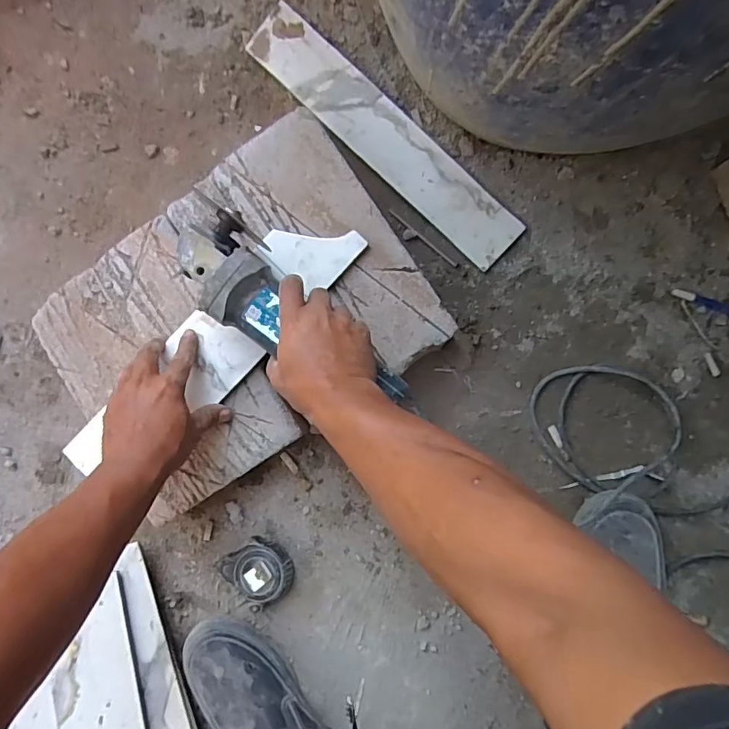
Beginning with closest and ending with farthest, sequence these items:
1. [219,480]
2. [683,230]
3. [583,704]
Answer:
[583,704] < [219,480] < [683,230]

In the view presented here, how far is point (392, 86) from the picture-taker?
634 millimetres

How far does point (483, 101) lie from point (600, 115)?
0.344 feet

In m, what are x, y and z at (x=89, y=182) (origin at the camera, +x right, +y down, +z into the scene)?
(-0.347, -0.229, 0.651)

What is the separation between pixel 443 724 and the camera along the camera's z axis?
0.596 m

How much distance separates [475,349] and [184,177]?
42.4cm

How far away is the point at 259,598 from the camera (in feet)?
1.949

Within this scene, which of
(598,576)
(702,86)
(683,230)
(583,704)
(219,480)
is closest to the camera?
(583,704)

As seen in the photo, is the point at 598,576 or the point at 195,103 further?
the point at 195,103

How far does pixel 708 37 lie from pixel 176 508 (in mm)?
605

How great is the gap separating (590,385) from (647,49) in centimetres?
37.8

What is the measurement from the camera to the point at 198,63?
0.648m

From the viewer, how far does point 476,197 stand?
62.7cm

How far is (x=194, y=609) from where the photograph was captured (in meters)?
0.633

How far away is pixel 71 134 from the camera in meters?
0.649

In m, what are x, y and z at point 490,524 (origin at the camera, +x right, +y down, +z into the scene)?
(0.072, 0.092, 0.297)

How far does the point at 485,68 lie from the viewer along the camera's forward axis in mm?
436

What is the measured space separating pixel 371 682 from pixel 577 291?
0.528 metres

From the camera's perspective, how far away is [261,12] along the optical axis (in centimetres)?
63.4

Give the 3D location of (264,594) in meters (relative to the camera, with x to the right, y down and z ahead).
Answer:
(-0.115, 0.266, 0.592)

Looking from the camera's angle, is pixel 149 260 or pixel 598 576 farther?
pixel 149 260

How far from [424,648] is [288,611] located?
16.7 cm
